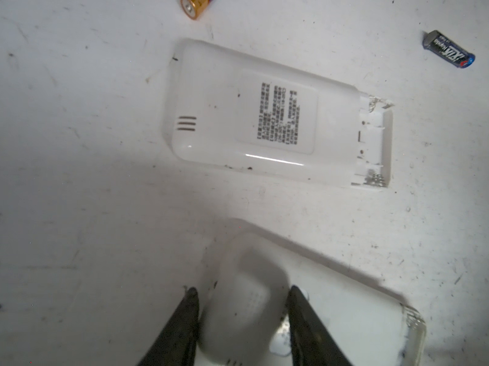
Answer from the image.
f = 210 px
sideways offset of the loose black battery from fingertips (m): right: 0.15
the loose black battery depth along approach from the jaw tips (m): 0.11
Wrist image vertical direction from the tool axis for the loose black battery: up
